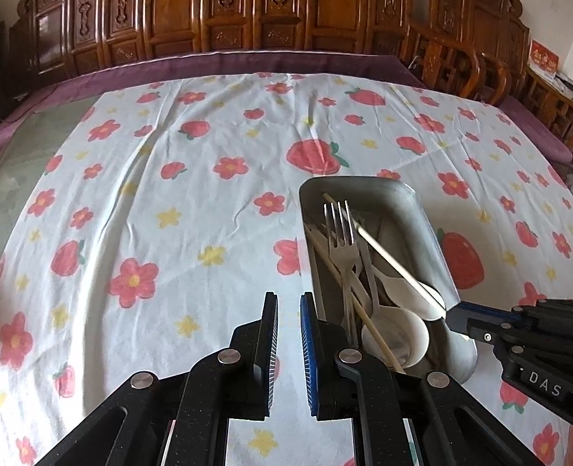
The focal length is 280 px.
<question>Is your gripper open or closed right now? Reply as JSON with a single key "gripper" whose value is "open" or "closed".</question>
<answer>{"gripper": "open"}</answer>
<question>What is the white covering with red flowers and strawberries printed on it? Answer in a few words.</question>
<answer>A tablecloth</answer>
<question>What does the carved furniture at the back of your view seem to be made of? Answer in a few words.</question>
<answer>Dark brown wood</answer>
<question>What's the camera-distance offset of the spot at (249, 147) beyond the steel tray located at (419, 212)?</question>
<answer>12.8 cm.</answer>
<question>How far from the camera would you say the spot at (264, 398) is?</question>
<answer>7.0 cm.</answer>
